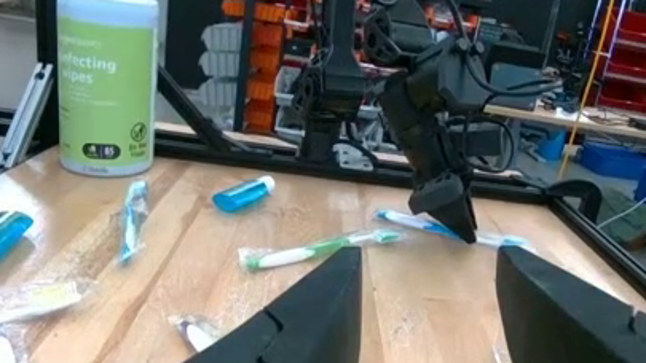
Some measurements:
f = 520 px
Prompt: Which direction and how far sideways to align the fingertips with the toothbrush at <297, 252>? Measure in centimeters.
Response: left: 9.2

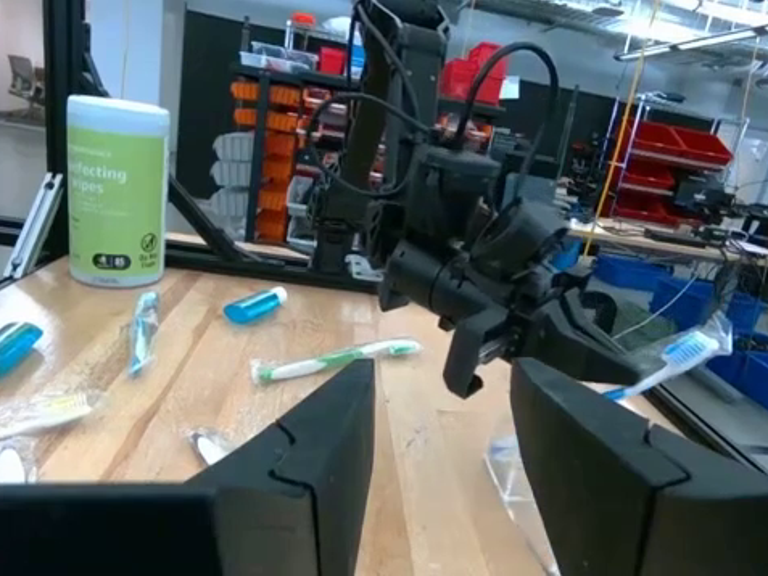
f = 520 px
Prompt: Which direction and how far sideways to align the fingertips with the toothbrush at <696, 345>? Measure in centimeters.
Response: right: 17.7

